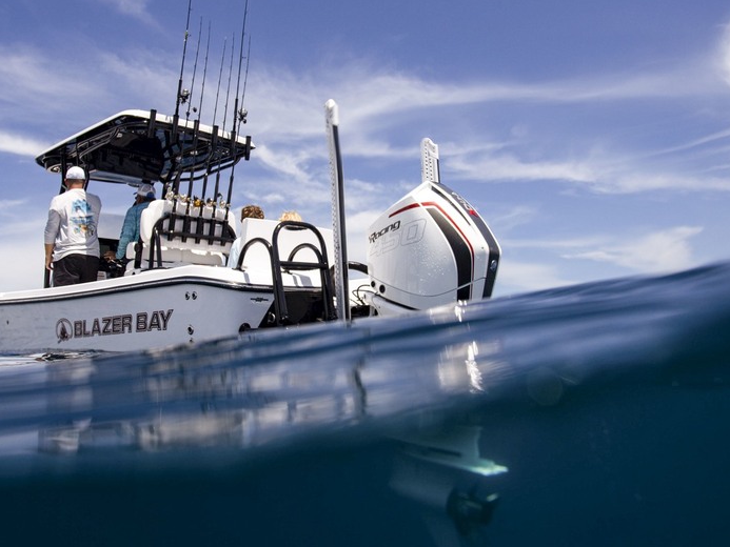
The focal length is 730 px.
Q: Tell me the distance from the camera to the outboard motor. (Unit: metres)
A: Maybe 4.46 meters.
